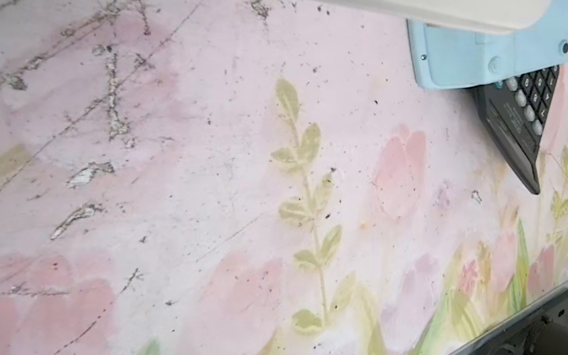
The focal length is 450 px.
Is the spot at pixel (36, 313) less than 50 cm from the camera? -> Yes.
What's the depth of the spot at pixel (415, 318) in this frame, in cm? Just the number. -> 37.0
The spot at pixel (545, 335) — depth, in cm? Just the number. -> 44.2
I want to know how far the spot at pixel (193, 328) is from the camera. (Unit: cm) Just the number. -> 27.3
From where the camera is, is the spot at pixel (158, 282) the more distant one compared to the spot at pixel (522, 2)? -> Yes.
